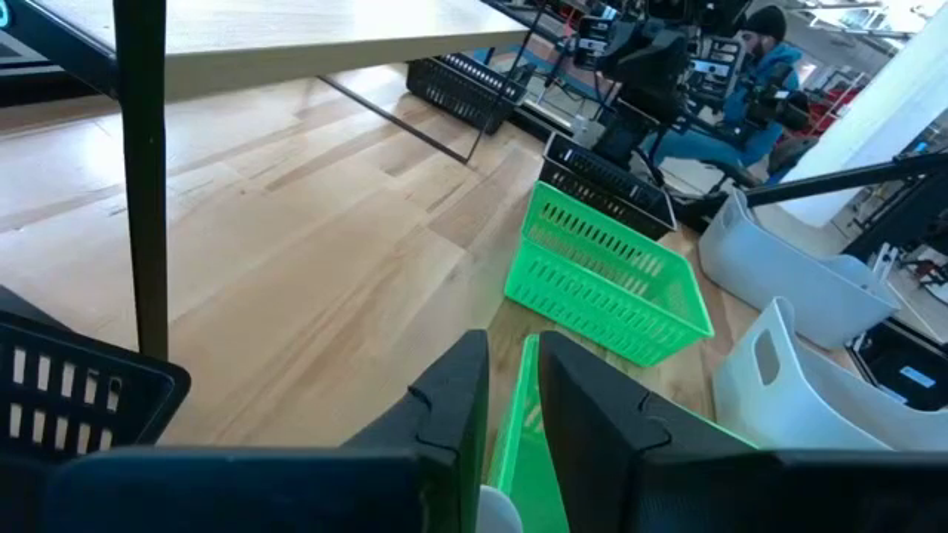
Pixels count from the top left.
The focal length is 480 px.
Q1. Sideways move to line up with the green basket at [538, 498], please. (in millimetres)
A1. right 20 millimetres

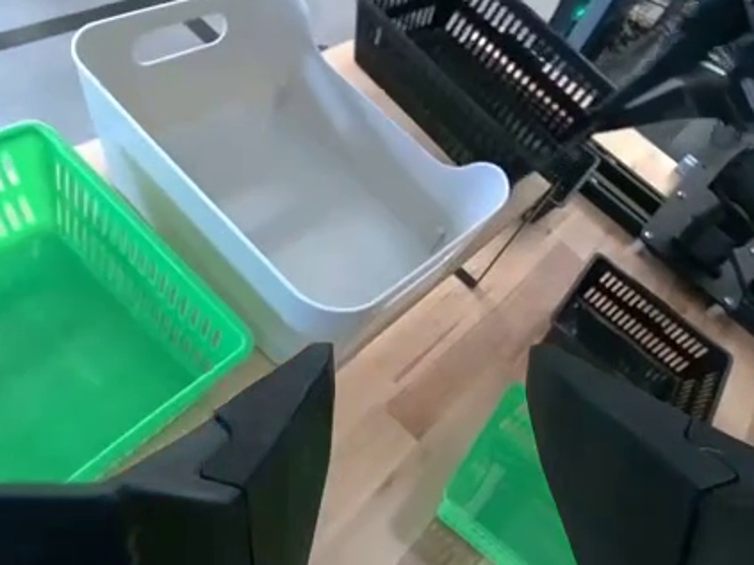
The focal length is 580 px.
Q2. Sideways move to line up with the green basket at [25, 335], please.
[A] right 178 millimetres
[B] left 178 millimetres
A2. [B]

